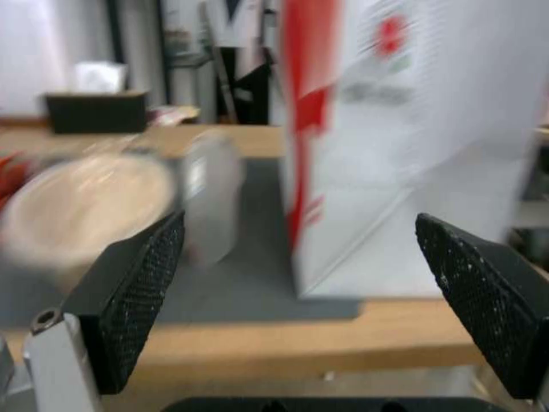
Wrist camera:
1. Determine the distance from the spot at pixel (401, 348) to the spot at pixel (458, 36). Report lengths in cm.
~19.4 cm
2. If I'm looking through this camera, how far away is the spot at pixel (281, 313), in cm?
26.4 cm from the camera.
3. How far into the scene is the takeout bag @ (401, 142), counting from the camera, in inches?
Roughly 9.0 in from the viewpoint.
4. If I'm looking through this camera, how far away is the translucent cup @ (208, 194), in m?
Roughly 0.325 m.
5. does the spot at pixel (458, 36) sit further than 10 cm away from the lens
yes
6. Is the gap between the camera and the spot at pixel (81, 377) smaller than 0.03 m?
no
